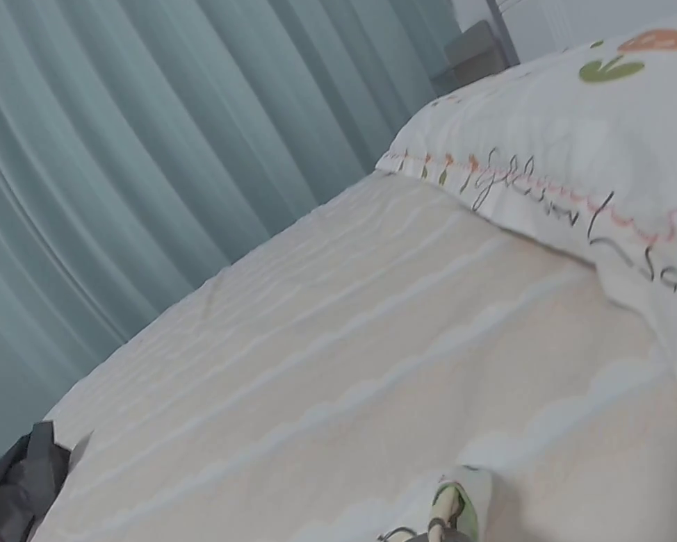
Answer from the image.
From the viewpoint of this photo, point (x=414, y=305) is 0.235 m away.
From the viewpoint of this photo, point (x=336, y=433) is 0.171 m away.
From the viewpoint of this photo, point (x=555, y=305) is 0.153 m away.
From the viewpoint of this photo, point (x=427, y=355) is 0.182 m away.
From the viewpoint of this photo, point (x=593, y=481) is 0.077 m away.
